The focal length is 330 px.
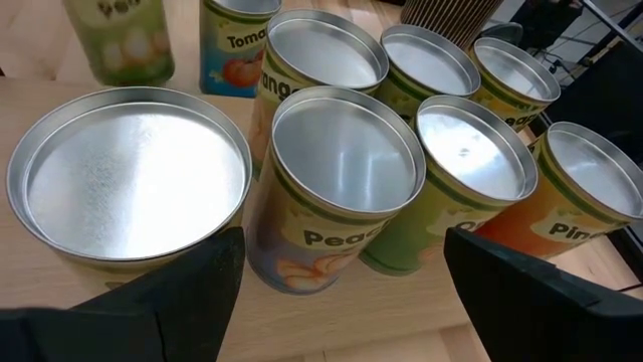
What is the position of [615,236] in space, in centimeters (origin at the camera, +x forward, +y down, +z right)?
(36.7, 6.1, 33.7)

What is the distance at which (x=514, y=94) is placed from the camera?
208 millimetres

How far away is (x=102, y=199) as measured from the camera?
97mm

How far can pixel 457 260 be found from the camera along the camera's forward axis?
0.10 m

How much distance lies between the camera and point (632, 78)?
1764 millimetres

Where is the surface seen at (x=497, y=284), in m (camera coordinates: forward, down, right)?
(0.081, 0.025, 0.044)

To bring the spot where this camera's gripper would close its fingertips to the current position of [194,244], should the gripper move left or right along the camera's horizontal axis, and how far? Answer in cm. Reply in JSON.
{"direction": "left", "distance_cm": 4.8}

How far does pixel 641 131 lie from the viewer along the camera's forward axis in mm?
1691

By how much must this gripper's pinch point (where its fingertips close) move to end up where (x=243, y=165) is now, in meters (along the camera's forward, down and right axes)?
(0.010, -0.025, -0.038)

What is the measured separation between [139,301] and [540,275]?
0.269ft

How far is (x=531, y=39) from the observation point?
2763 millimetres

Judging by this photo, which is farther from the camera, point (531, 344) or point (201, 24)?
point (201, 24)

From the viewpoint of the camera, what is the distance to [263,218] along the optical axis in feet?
0.51

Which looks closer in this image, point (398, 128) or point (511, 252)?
point (511, 252)

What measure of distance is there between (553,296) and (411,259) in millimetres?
129

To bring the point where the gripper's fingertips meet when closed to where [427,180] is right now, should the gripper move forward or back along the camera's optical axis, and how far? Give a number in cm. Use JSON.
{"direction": "forward", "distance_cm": 4.1}

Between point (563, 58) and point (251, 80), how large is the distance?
350.0 cm

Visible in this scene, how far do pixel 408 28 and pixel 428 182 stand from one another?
11.9 cm

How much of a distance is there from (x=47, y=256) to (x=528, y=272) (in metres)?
0.21

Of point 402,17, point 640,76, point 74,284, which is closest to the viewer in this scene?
point 74,284

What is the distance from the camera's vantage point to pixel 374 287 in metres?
0.21

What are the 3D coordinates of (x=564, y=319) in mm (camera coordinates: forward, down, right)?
(62, 26, 47)

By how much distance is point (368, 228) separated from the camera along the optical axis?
13.2 cm

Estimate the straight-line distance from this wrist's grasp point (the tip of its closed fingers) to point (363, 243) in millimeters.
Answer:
41

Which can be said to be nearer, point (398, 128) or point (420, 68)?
point (398, 128)

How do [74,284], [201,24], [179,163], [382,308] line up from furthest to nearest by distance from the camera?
[201,24], [382,308], [74,284], [179,163]

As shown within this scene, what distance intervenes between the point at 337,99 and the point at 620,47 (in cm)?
251.4
